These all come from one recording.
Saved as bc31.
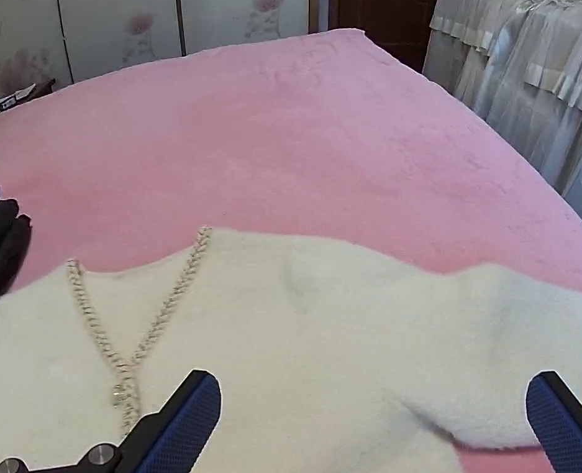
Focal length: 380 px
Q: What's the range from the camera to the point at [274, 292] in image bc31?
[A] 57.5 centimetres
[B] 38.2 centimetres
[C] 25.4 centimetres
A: B
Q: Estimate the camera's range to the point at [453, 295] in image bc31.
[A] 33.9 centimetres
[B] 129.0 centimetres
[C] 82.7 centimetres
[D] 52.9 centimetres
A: A
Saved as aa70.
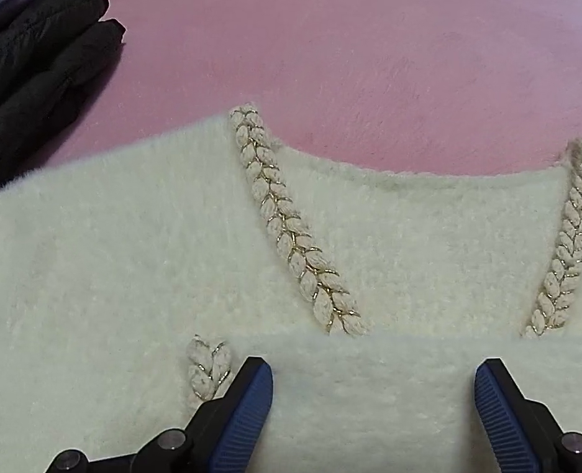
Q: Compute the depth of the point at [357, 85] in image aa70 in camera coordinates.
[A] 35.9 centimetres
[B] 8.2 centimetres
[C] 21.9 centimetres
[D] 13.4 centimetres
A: C
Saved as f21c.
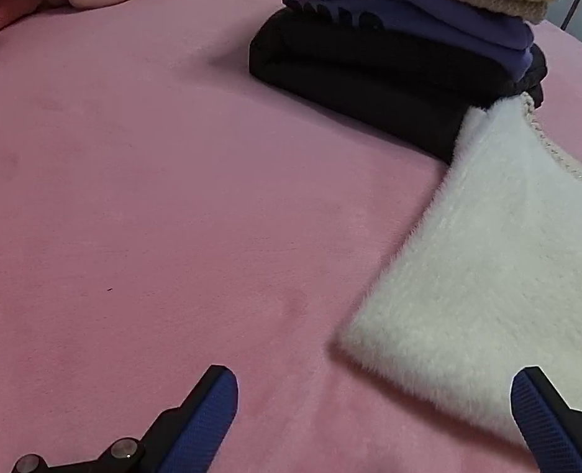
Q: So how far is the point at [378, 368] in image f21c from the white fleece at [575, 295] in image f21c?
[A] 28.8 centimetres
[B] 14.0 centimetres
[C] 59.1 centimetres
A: B
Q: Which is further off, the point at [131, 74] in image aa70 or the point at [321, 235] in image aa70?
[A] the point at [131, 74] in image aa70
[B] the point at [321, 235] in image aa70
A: A
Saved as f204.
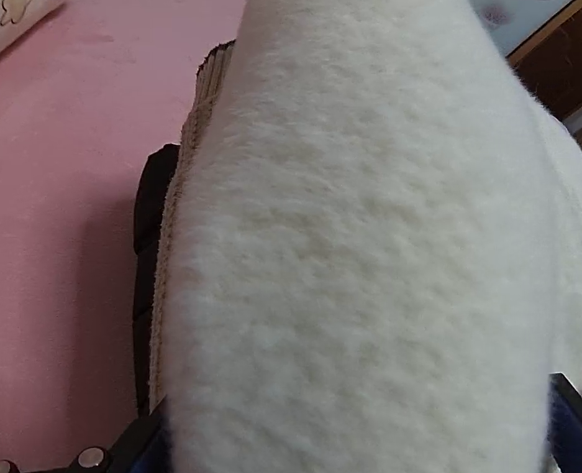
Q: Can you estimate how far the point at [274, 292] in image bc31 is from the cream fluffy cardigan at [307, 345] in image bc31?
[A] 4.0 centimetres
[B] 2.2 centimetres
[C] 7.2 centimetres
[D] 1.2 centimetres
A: C
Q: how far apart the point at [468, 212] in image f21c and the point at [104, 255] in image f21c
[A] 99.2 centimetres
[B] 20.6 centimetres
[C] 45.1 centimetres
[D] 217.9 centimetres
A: B
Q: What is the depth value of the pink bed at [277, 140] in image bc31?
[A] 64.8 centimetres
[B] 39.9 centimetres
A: A
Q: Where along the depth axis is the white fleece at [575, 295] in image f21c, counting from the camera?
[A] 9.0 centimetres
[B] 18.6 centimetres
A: B
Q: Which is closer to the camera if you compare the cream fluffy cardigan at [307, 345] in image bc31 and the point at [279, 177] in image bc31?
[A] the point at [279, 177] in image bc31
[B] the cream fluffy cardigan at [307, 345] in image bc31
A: B
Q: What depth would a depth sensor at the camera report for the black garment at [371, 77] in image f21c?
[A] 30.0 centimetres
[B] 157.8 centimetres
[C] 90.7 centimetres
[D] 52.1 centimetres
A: A
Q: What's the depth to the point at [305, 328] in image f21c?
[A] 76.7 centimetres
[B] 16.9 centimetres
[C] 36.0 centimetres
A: B
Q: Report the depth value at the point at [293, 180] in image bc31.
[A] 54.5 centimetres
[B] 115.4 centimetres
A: A
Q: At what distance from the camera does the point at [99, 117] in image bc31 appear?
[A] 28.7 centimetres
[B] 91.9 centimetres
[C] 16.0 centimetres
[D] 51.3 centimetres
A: B
